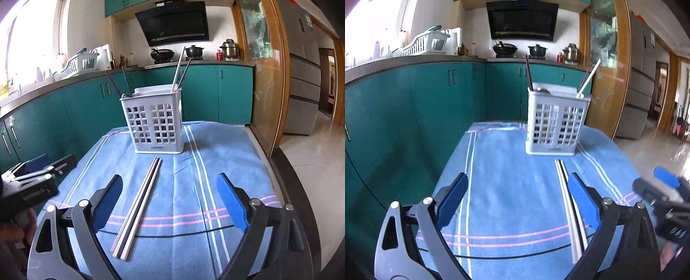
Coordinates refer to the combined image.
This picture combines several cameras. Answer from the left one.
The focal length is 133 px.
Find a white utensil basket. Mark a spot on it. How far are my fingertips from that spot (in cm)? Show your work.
Where the fingertips would meet: at (171, 176), depth ≈ 12.9 cm
White utensil basket: at (155, 122), depth ≈ 31.3 cm
Forward = object depth - fingertip depth = 31.3 - 12.9 = 18.4 cm
Right of the fingertips ≈ -3.7 cm
Down from the fingertips ≈ -7.7 cm
Total distance = sqrt(forward^2 + right^2 + down^2) = sqrt(18.4^2 + (-3.7)^2 + (-7.7)^2) = 20.3 cm
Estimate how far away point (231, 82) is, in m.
1.251
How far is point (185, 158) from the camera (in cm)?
32.0
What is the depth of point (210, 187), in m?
0.235
